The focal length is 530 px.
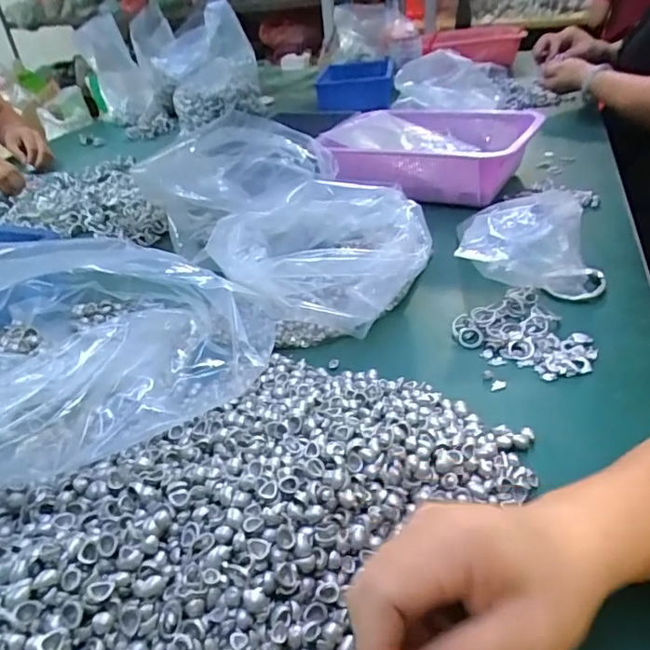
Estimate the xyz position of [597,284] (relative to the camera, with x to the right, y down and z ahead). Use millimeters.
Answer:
(265, -39, 519)

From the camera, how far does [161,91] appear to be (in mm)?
1342

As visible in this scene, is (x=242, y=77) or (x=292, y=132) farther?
(x=242, y=77)

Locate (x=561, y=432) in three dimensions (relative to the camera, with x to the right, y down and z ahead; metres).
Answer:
(0.167, 0.076, 0.377)

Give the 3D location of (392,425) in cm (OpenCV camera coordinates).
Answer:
(4.7, 6.9, 37.0)

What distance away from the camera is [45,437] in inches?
14.57

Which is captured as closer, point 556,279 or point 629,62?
point 556,279

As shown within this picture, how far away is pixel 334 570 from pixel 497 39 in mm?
1230

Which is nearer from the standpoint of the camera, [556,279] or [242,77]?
[556,279]

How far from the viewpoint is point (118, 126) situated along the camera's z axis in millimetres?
1365

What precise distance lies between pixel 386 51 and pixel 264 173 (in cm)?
84.9

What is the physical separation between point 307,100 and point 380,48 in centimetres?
21.9

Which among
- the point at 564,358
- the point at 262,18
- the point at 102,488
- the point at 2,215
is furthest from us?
the point at 262,18

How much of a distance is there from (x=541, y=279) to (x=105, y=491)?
1.387ft

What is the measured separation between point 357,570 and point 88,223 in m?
0.699

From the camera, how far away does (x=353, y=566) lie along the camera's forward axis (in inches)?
11.68

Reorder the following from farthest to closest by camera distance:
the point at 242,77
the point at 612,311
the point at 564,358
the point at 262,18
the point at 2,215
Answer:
the point at 262,18
the point at 242,77
the point at 2,215
the point at 612,311
the point at 564,358

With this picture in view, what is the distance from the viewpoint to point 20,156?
1084 millimetres

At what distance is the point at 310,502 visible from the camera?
31.5 cm

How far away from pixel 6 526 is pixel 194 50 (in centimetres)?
111.6

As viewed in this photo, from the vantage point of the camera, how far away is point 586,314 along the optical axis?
0.497 meters

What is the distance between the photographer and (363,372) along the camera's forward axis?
454 mm

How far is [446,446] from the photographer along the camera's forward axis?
356 millimetres
